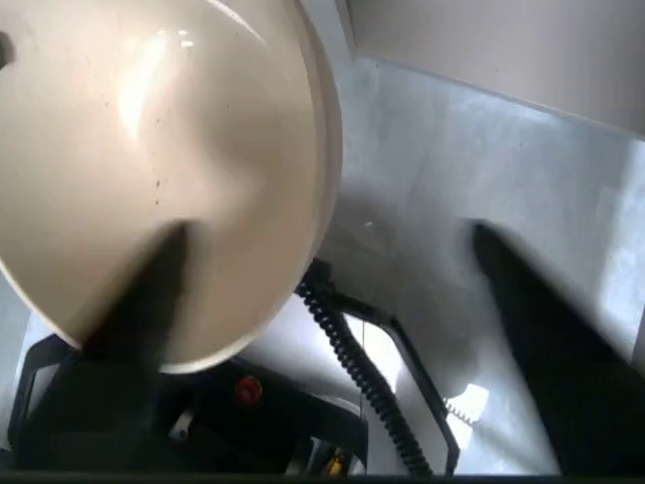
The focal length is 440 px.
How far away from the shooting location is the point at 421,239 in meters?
0.654

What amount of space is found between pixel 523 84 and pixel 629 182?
0.222 m

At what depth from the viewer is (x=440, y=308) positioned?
0.662 meters

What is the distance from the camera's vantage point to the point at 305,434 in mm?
491

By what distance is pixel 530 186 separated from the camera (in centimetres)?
62.3

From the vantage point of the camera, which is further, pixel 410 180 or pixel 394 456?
pixel 410 180

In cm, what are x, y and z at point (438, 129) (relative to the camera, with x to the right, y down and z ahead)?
(16.3, -16.0, 63.0)

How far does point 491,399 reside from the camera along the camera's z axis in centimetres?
66.5

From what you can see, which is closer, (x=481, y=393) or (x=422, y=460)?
(x=422, y=460)

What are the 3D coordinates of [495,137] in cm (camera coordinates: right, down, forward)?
(23.7, -14.4, 61.7)

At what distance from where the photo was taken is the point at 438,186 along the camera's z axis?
642 millimetres

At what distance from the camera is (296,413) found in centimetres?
49.2

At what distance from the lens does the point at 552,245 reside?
24.63 inches

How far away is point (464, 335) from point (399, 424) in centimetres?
24.7

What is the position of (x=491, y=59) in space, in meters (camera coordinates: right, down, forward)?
(0.194, -0.211, 0.515)

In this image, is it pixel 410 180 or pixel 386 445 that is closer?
pixel 386 445

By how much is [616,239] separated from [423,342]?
29.6cm

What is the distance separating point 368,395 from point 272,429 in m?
0.128

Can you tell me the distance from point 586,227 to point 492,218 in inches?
4.83

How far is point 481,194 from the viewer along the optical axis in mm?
633

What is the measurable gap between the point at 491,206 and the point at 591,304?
0.641 ft
